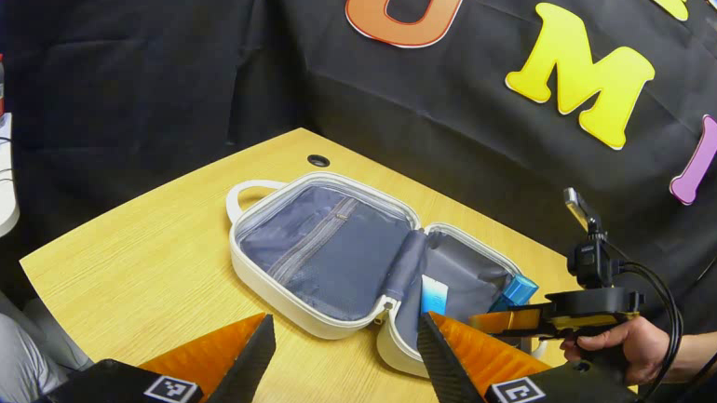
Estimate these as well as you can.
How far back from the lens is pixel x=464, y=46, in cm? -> roughly 55 cm
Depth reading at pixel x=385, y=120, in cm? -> roughly 69 cm
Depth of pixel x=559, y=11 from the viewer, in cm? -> roughly 41 cm
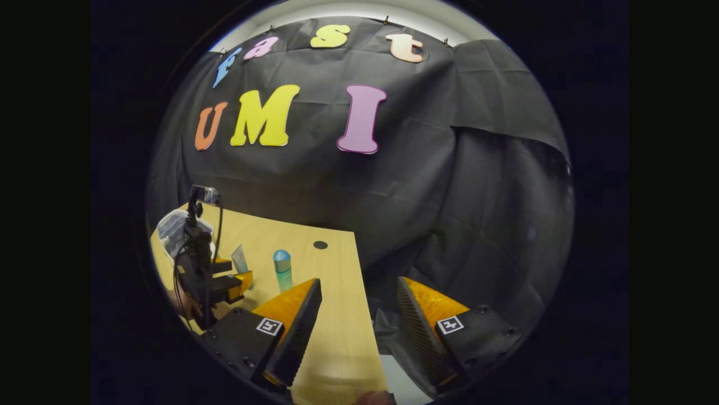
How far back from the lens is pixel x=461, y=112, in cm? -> roughly 68 cm
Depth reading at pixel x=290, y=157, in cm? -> roughly 73 cm
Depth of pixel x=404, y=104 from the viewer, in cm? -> roughly 65 cm
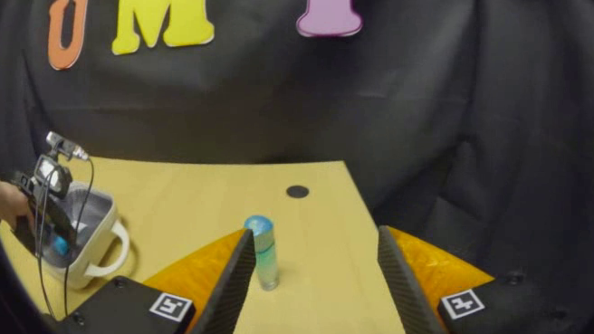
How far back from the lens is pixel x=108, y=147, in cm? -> roughly 82 cm
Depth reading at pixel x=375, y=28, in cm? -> roughly 70 cm
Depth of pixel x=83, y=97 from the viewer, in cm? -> roughly 72 cm
